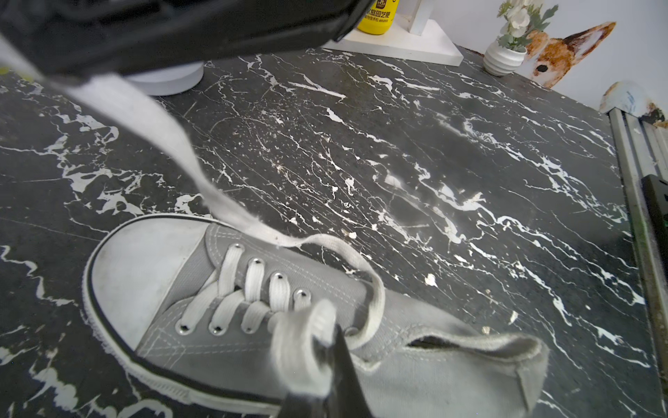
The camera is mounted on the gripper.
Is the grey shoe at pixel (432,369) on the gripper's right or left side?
right
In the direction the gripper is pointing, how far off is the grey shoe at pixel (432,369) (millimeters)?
14mm
